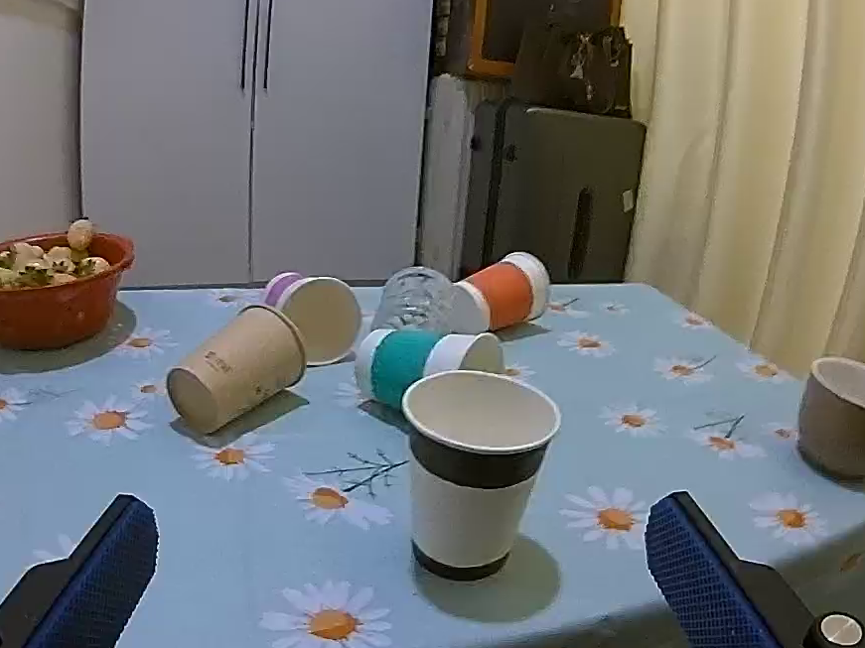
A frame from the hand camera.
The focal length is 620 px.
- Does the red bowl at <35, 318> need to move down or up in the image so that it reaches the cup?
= down
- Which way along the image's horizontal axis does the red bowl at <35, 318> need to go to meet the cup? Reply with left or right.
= right
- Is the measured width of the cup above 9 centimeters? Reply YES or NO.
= NO
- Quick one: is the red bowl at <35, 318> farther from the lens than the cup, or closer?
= farther
